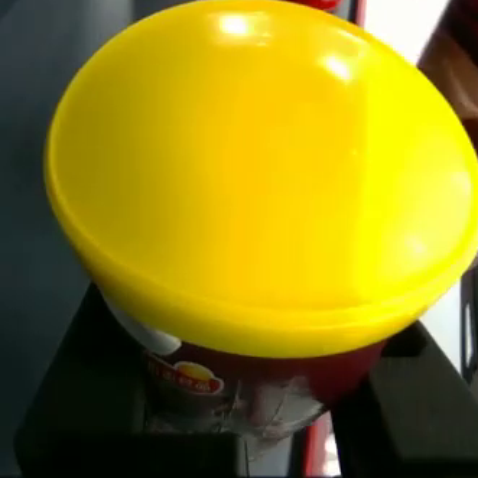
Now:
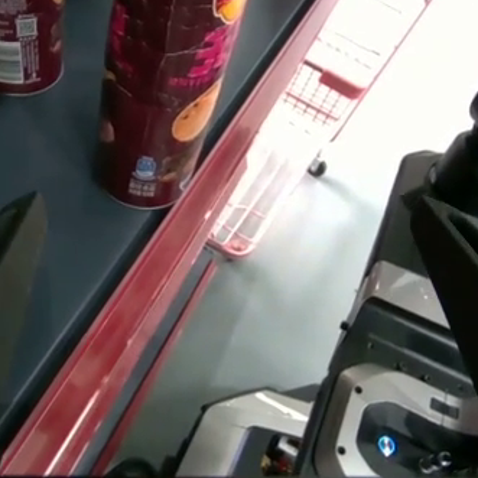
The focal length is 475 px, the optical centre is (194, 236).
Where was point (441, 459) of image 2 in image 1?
out of view
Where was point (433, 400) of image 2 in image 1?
out of view
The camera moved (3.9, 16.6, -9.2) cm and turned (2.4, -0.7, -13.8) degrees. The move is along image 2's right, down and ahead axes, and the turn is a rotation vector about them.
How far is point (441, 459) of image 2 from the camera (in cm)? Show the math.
Same point in image 1: out of view, so can't triangulate
Depth by eye ≈ 42.0 cm
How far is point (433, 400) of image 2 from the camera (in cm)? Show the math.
Same point in image 1: out of view, so can't triangulate
Depth by eye ≈ 45.8 cm
